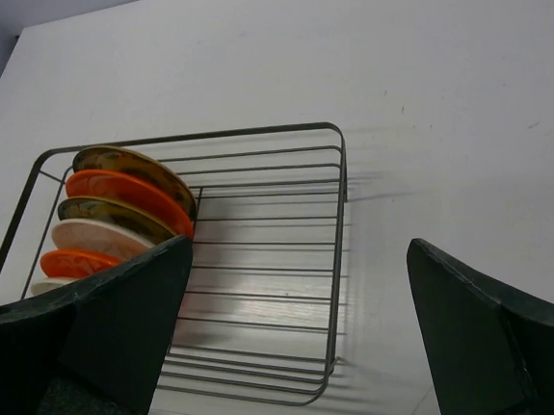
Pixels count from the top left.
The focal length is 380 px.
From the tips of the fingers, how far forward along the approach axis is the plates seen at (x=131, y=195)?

17.1 cm

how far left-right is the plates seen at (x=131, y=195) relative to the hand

Left 18.3 cm

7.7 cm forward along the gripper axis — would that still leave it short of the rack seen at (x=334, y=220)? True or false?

True

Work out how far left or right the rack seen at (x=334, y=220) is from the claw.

Right 3.1 cm

